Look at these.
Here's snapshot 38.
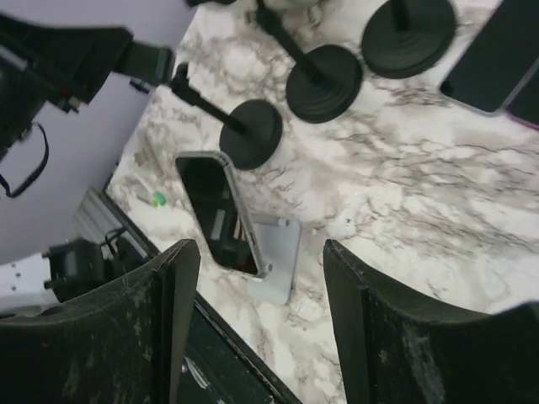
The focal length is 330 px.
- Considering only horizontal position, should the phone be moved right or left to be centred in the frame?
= left
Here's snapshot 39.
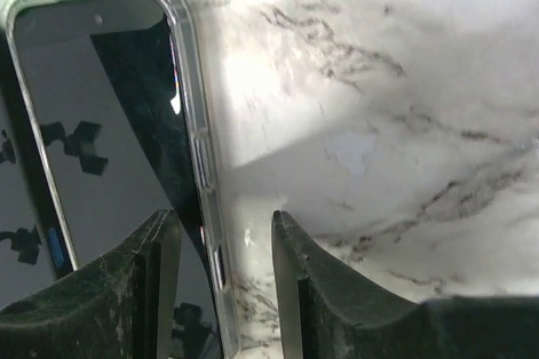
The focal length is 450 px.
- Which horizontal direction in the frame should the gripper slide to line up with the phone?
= left
